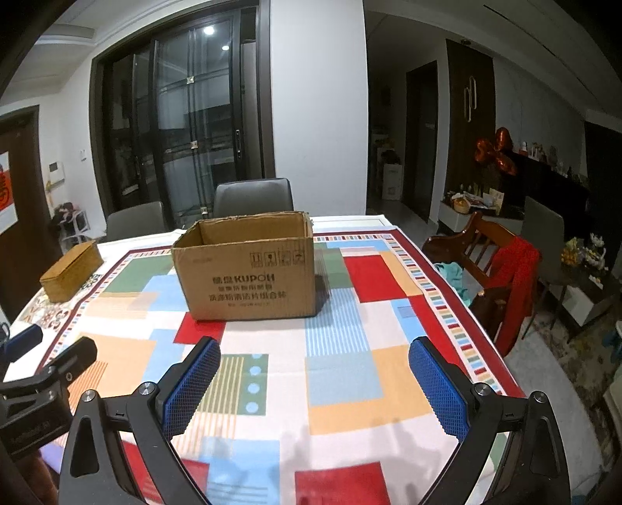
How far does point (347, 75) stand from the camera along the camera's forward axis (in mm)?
1108

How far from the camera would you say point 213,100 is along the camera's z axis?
4.020ft

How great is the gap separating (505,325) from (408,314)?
1.393 feet

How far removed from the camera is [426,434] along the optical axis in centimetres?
22.0

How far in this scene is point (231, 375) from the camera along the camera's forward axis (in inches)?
12.47

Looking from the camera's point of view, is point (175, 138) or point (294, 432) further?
point (175, 138)

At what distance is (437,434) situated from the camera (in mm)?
216

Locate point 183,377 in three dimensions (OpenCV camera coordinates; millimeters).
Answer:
(-48, 41, 72)

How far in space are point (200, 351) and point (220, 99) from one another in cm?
173.0

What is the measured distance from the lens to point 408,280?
508 mm

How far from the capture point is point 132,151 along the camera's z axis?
1.345 m

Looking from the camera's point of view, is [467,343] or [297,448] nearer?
[297,448]

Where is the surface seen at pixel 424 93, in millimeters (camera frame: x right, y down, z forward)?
(1459, -2302, 2309)

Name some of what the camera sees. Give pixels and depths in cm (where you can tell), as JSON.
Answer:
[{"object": "counter", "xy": [369, 310], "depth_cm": 43.3}, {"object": "wooden chair", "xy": [475, 269], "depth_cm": 73.0}, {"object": "woven box", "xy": [70, 272]}, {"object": "cardboard box", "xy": [245, 267], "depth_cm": 35.7}]

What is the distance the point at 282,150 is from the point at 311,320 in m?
1.259

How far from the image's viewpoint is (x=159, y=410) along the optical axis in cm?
5.5

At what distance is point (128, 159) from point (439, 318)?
2.597 m

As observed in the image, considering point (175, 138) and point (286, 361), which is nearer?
point (286, 361)
